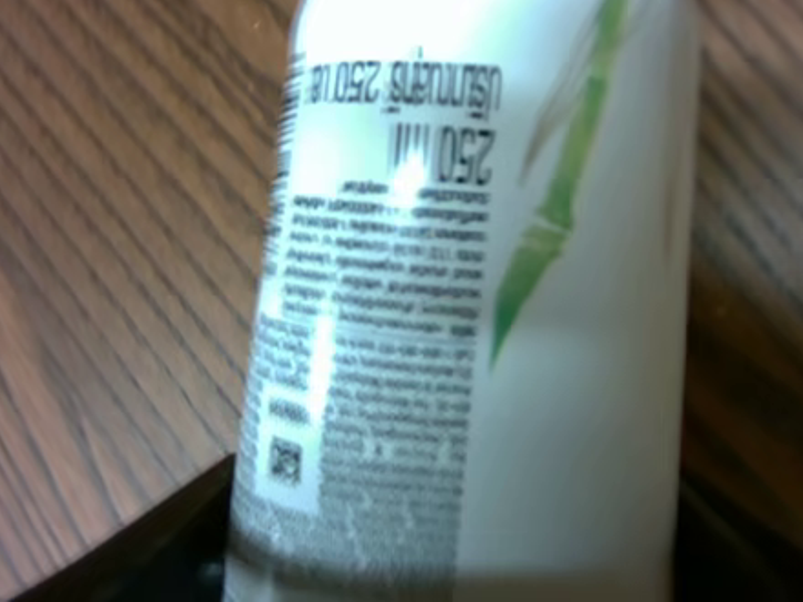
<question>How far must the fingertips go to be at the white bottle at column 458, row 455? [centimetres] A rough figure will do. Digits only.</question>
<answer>4</answer>
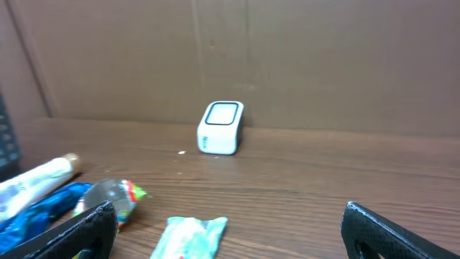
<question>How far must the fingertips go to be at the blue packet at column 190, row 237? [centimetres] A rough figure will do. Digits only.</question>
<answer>22</answer>
